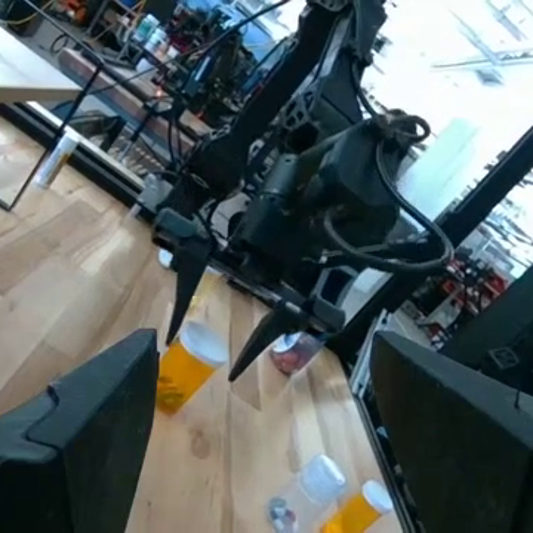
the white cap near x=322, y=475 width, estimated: 3.3 centimeters
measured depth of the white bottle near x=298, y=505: 37.4 centimeters
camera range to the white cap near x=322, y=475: 36.3 centimeters
